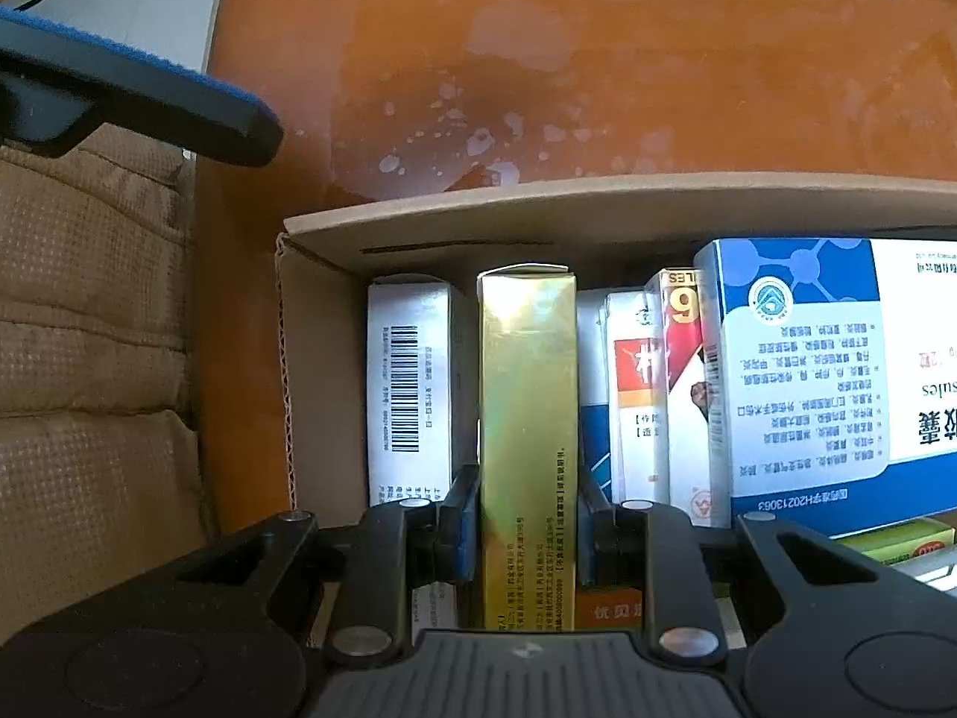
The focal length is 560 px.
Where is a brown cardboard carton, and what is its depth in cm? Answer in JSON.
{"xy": [665, 206], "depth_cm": 12.5}
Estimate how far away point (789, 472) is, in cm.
12.1
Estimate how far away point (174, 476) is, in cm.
20.7
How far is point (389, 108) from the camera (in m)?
0.241
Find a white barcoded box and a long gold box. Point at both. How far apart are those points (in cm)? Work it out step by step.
White barcoded box: pixel (407, 385), depth ≈ 15.6 cm
Long gold box: pixel (527, 406), depth ≈ 12.3 cm
Gap in the image plane ≈ 3.5 cm
Depth gap = 15.6 - 12.3 = 3.3 cm
Distance = √(gap in the image plane² + depth gap²) = √(3.5² + 3.3²) = 4.8 cm
